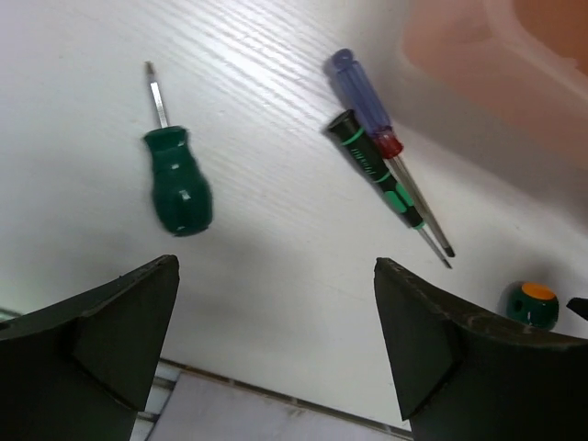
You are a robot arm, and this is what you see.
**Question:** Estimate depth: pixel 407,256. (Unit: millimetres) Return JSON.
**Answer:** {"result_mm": 269}

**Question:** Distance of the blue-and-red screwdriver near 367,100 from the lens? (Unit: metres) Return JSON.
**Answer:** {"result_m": 0.220}

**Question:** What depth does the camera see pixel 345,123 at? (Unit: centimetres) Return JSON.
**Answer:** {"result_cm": 21.9}

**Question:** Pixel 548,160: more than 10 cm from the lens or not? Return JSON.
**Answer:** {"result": true}

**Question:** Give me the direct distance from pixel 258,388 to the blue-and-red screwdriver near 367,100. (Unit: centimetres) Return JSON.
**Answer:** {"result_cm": 21.7}

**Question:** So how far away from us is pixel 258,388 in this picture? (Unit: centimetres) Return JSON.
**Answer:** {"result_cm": 27.0}

